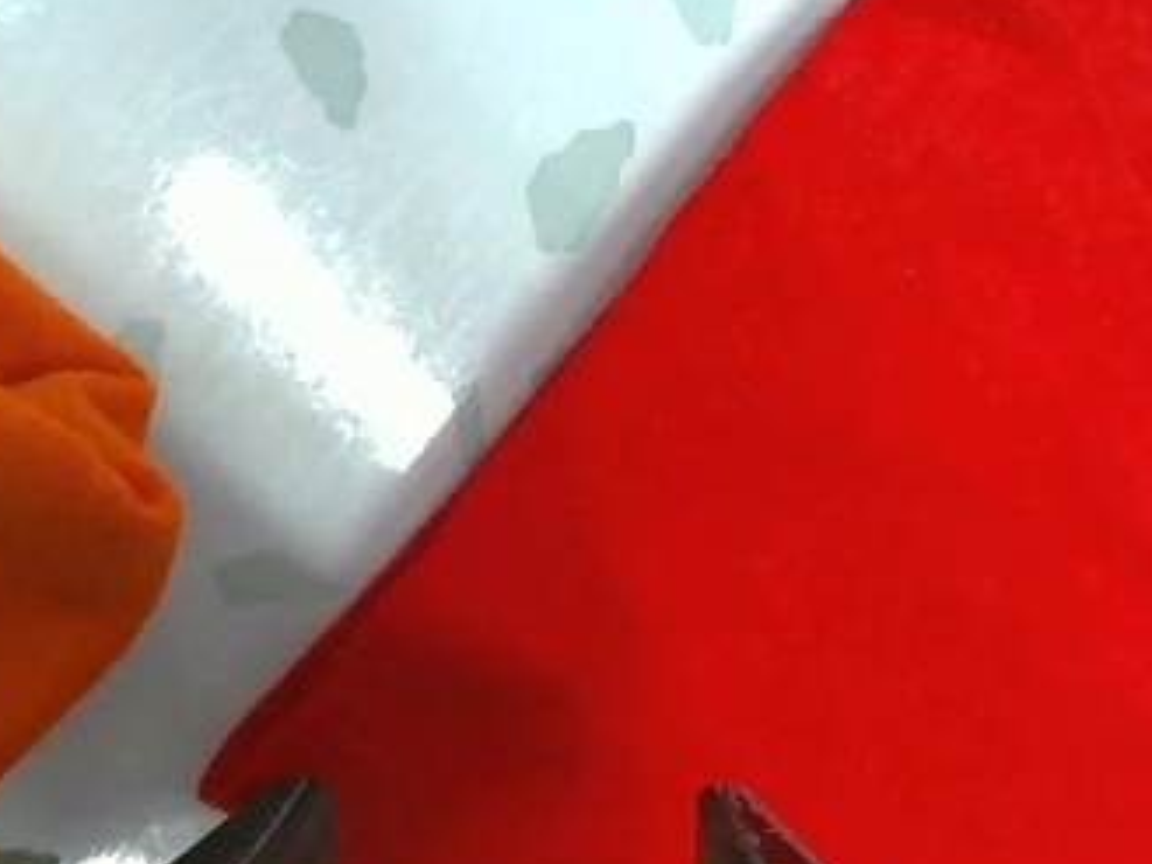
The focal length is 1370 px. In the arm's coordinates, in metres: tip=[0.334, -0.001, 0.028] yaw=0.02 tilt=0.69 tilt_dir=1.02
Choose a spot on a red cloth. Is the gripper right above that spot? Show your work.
Red cloth: pixel (1111, 470)
Where the gripper would land: (452, 752)
Offset right in the picture ~ 0.103 m
Offset up in the picture ~ 0.028 m
Picture right, in the arm's axes = (cos(yaw), sin(yaw)) = (cos(0.02), sin(0.02)) = (1.000, 0.020)
Picture up, in the arm's axes = (-sin(yaw), cos(yaw)) = (-0.020, 1.000)
Move = offset right * picture right + offset up * picture up = 0.103 * (1.000, 0.020) + 0.028 * (-0.020, 1.000) = (0.102, 0.030) m
Goal = tip + move = (0.334, -0.001) + (0.102, 0.030) = (0.436, 0.029) m
Distance to move = sqrt(0.102**2 + 0.030**2) = 0.106 m
Lined up (within 0.02 m)? 0.106 >= 0.02, so no
